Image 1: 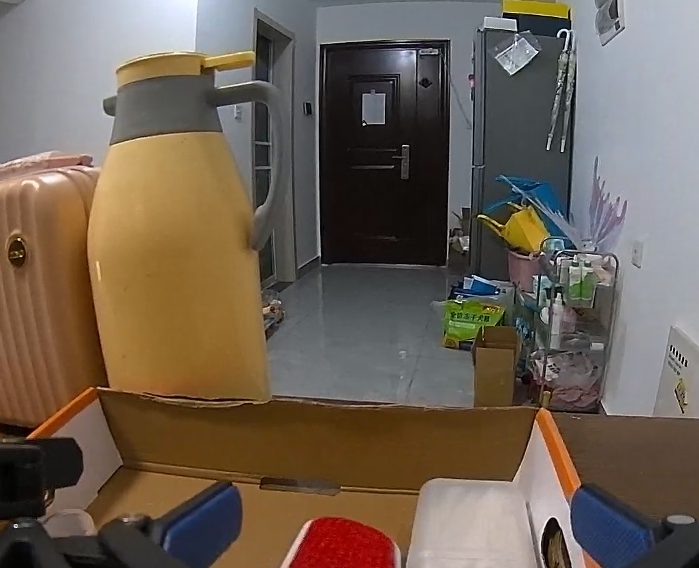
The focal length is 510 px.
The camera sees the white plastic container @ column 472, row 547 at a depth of 0.7 ft.
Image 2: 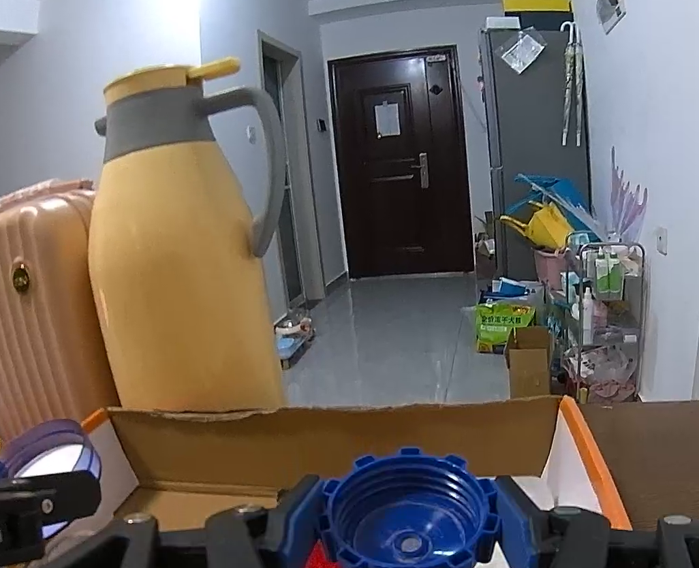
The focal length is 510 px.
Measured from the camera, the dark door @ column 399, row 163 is 14.7 ft away.
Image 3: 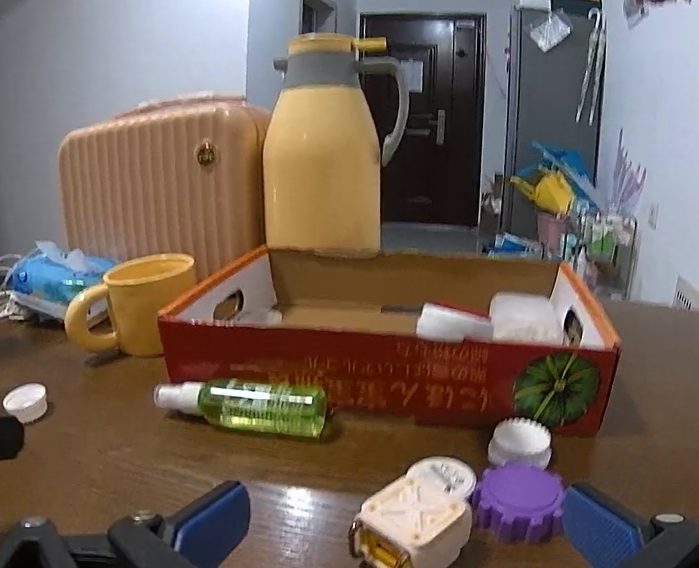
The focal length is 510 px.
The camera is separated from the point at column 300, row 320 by 1.8 ft.
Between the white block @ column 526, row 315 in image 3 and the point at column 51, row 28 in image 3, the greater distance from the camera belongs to the point at column 51, row 28 in image 3.
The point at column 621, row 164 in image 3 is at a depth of 7.0 ft.
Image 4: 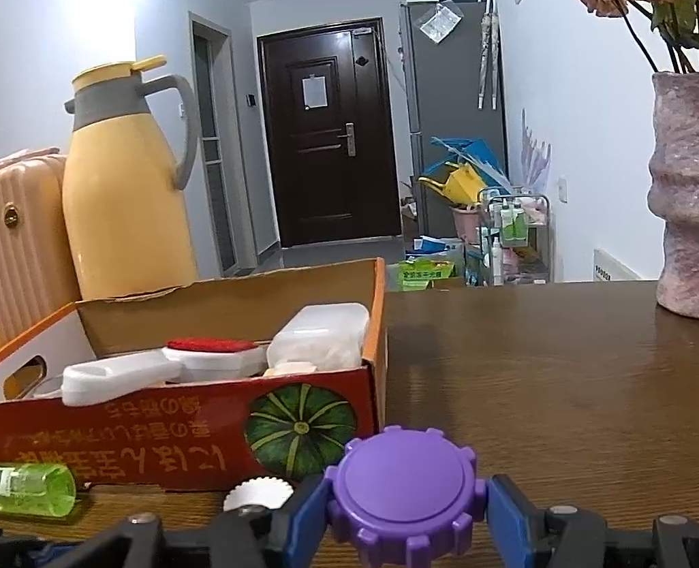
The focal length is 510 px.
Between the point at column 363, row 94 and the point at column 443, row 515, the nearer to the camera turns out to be the point at column 443, row 515.
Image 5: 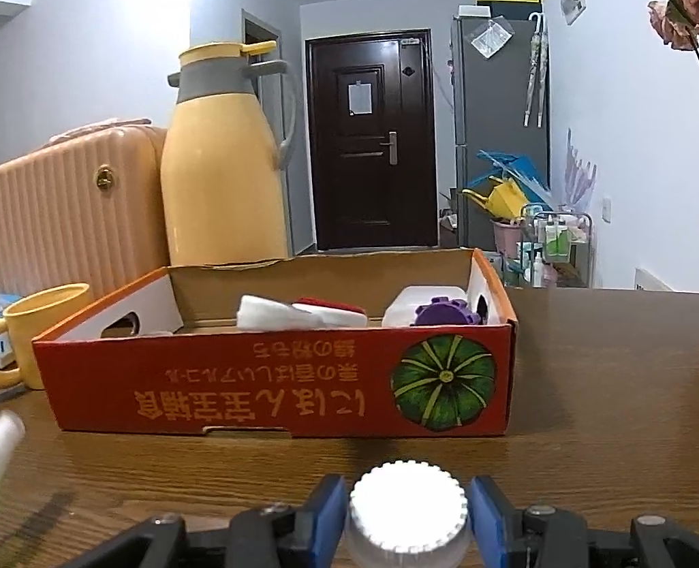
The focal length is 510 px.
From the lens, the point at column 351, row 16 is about 14.3 ft away.
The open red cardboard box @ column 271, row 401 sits 1.0 ft from the camera.
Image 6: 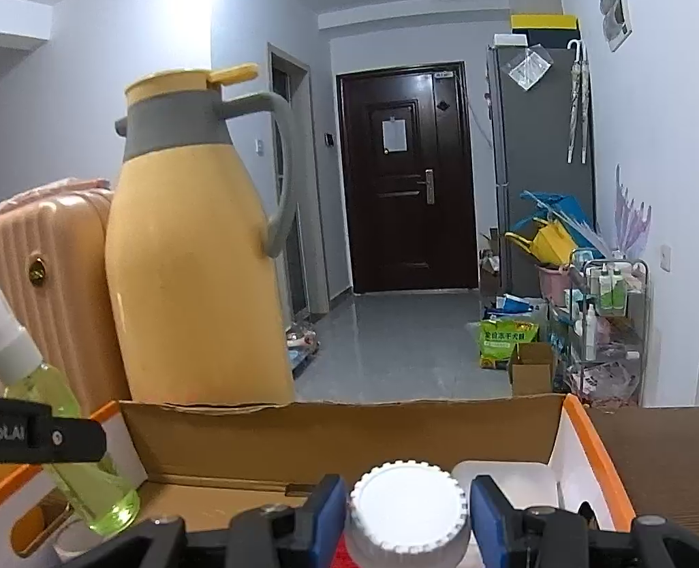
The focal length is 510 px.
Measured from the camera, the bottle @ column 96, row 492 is 0.6 ft away.
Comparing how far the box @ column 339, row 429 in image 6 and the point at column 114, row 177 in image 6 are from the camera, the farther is the point at column 114, row 177 in image 6.
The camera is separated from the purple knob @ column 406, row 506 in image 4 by 0.4 ft.
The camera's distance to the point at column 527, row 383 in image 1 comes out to 6.7 ft.
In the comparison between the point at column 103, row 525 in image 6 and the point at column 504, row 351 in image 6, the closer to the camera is the point at column 103, row 525 in image 6.
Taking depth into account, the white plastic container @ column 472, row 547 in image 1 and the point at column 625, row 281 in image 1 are 5.5 ft apart.
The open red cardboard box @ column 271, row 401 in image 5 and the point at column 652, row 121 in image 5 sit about 4.6 ft from each other.
